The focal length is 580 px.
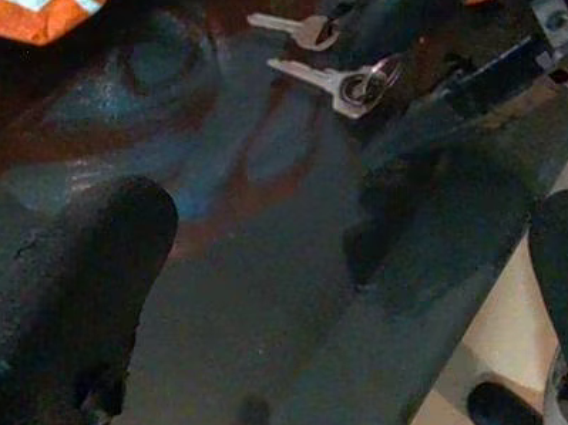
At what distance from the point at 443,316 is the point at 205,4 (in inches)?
7.41

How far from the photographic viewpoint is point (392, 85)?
24.9 centimetres

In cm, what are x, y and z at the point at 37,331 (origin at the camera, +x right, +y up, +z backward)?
(-2.6, -1.3, -6.3)

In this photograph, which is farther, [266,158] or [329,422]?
[266,158]

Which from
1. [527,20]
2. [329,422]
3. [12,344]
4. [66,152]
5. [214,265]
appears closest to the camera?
[12,344]

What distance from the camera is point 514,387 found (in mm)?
717

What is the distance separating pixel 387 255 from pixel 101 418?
16.1 centimetres

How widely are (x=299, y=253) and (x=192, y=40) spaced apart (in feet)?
0.403

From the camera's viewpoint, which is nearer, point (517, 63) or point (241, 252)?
point (517, 63)

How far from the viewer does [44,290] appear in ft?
0.216

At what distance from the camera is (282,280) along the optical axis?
0.223 m

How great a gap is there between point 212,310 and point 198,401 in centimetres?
3.2

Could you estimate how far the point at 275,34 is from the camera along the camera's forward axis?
0.891 feet

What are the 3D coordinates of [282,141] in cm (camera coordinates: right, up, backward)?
(-0.1, 3.0, -24.7)

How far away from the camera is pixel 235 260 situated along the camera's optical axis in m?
0.228

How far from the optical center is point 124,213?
83 mm

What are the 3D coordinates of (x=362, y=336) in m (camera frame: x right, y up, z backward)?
(0.029, -0.045, -0.213)

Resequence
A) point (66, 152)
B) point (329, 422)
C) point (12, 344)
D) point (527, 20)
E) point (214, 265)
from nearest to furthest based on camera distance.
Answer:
1. point (12, 344)
2. point (527, 20)
3. point (329, 422)
4. point (214, 265)
5. point (66, 152)

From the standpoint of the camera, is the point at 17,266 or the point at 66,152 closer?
the point at 17,266

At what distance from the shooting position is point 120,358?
8.2cm

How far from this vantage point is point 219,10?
28.2 centimetres

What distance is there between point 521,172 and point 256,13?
0.146 m

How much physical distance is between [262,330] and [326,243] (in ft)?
0.135
